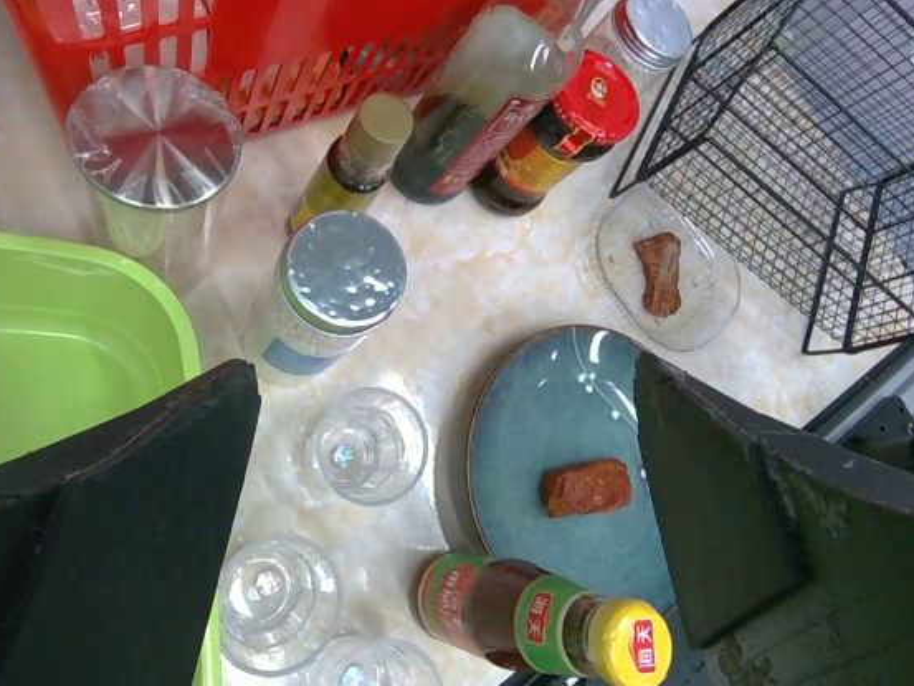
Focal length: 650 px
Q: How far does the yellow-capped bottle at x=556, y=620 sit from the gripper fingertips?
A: 18.4cm
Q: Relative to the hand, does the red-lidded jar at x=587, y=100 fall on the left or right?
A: right
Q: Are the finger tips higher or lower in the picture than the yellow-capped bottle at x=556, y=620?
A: higher
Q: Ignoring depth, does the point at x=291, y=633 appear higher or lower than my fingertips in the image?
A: lower
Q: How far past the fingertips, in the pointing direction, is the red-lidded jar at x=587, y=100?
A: 27.1cm
